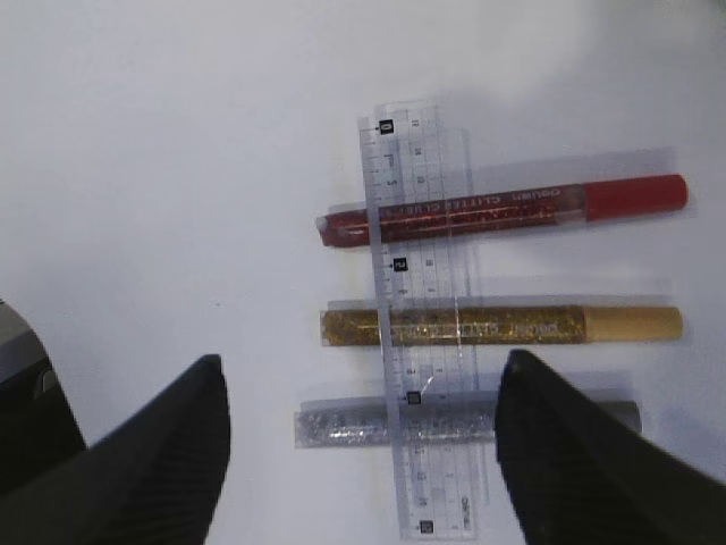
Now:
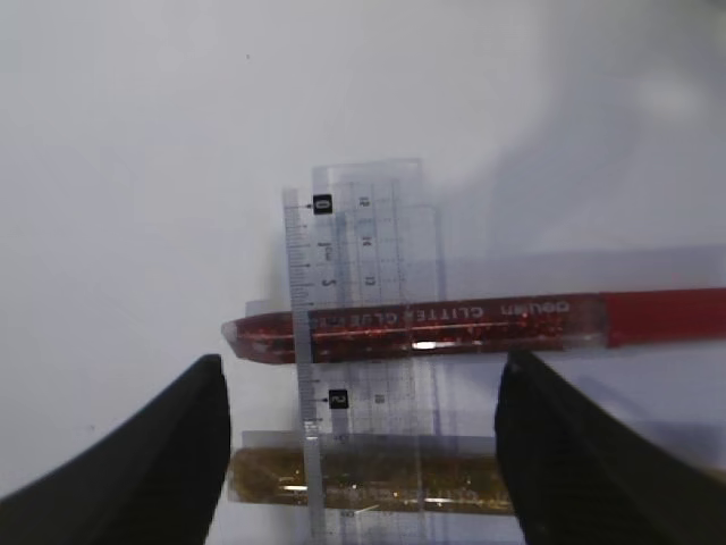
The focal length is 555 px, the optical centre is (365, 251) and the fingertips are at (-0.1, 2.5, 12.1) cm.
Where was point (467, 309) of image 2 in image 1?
[489, 198]
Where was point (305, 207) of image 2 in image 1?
[374, 129]
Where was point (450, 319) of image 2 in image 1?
[477, 206]
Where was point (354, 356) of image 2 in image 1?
[410, 234]
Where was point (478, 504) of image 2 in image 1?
[498, 336]
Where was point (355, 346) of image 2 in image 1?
[411, 228]
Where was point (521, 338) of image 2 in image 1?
[526, 216]
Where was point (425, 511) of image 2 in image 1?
[461, 344]
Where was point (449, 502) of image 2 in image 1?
[478, 335]
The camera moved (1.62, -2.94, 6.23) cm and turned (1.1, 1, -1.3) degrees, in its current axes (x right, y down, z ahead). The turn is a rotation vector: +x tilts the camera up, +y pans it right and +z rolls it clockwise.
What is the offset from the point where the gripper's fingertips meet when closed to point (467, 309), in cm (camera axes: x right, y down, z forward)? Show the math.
Same point in image 1: (489, 198)
Lens distortion: small
Corrected for the turn = (489, 198) rotated by (-1.1, -1, 1.3) degrees = (480, 212)
Shift in y = 212 - 309 = -97 px
Pixels from centre = 212 - 251 = -39 px
Depth = (focal length · move down - pixels from centre · move ahead) / shift = (555 · (-2.94) - (-39) · 6.23) / (-97) = (-1631.7 - (-242.97)) / (-97) = -1388.73 / (-97) = 14.3 cm
Right of the camera = (x - centre x) · depth / focal length = (467 - 365) · 14.3 / 555 = 2.6 cm
Down from the camera = (y - centre y) · depth / focal length = (309 - 251) · 14.3 / 555 = 1.5 cm
From the fingertips = (right, down, depth) - fingertips = (2.6, 1.5, 14.3) - (-0.1, 2.5, 12.1) = (2.7, -1.0, 2.2) cm
Between the fingers? no
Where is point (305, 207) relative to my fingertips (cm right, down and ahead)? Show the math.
Same point in image 1: (374, 129)
Lens distortion: small
Corrected for the turn = (374, 129) rotated by (-1.1, -1, 1.3) degrees = (367, 140)
Shift in y = 140 - 207 = -67 px
Pixels from centre = 140 - 251 = -111 px
Depth = (focal length · move down - pixels from centre · move ahead) / shift = (555 · (-2.94) - (-111) · 6.23) / (-67) = (-1631.7 - (-691.53)) / (-67) = -940.17 / (-67) = 14.0 cm
Right of the camera = (x - centre x) · depth / focal length = (305 - 365) · 14.0 / 555 = -1.5 cm
Down from the camera = (y - centre y) · depth / focal length = (207 - 251) · 14.0 / 555 = -1.1 cm
From the fingertips = (right, down, depth) - fingertips = (-1.5, -1.1, 14.0) - (-0.1, 2.5, 12.1) = (-1.4, -3.6, 1.9) cm
Between the fingers? no
